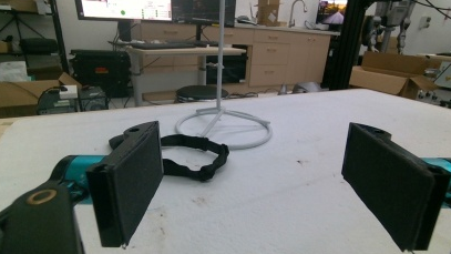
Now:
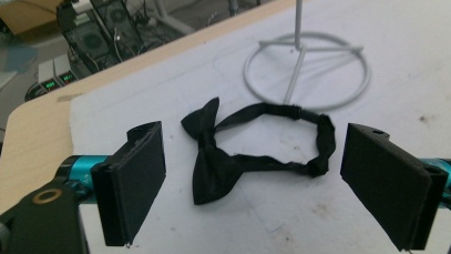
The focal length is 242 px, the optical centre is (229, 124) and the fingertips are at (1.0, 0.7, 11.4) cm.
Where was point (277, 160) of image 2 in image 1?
[175, 162]
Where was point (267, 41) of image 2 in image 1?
[202, 109]
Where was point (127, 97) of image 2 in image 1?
[71, 124]
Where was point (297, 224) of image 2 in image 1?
[175, 207]
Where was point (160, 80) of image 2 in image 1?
[106, 119]
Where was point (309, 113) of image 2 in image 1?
[213, 144]
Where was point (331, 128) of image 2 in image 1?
[226, 151]
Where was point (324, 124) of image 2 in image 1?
[222, 150]
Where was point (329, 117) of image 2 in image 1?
[227, 146]
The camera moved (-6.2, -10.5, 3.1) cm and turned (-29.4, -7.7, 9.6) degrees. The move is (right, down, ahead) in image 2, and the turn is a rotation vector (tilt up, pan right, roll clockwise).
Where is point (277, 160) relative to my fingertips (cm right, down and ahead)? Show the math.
In image 1: (175, 162)
Lens distortion: small
Corrected for the turn = (175, 162) rotated by (29.4, 7.7, -9.6) degrees = (204, 41)
Parallax in y = 41 - 160 = -119 px
Pixels from centre = 41 - 124 = -83 px
Depth = (focal length * move down - pixels from centre * move ahead) / parallax = (242 * (-10.5) - (-83) * 3.1) / (-119) = (-2541 - (-257.3)) / (-119) = -2283.7 / (-119) = 19.2 cm
Right of the camera = (x - centre x) * depth / focal length = (277 - 229) * 19.2 / 242 = 3.8 cm
Down from the camera = (y - centre y) * depth / focal length = (160 - 124) * 19.2 / 242 = 2.9 cm
From the fingertips = (right, down, depth) - fingertips = (3.8, 2.9, 19.2) - (1.0, 0.7, 11.4) = (2.8, 2.2, 7.8) cm
Between the fingers? no
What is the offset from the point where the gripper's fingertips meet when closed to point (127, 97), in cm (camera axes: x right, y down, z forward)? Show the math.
In image 1: (71, 124)
Lens distortion: small
Corrected for the turn = (71, 124) rotated by (29.4, 7.7, -9.6) degrees = (92, 21)
Parallax in y = 21 - 97 = -76 px
Pixels from centre = 21 - 124 = -103 px
Depth = (focal length * move down - pixels from centre * move ahead) / parallax = (242 * (-10.5) - (-103) * 3.1) / (-76) = (-2541 - (-319.3)) / (-76) = -2221.7 / (-76) = 29.2 cm
Right of the camera = (x - centre x) * depth / focal length = (127 - 229) * 29.2 / 242 = -12.3 cm
Down from the camera = (y - centre y) * depth / focal length = (97 - 124) * 29.2 / 242 = -3.3 cm
From the fingertips = (right, down, depth) - fingertips = (-12.3, -3.3, 29.2) - (1.0, 0.7, 11.4) = (-13.3, -4.0, 17.8) cm
Between the fingers? no
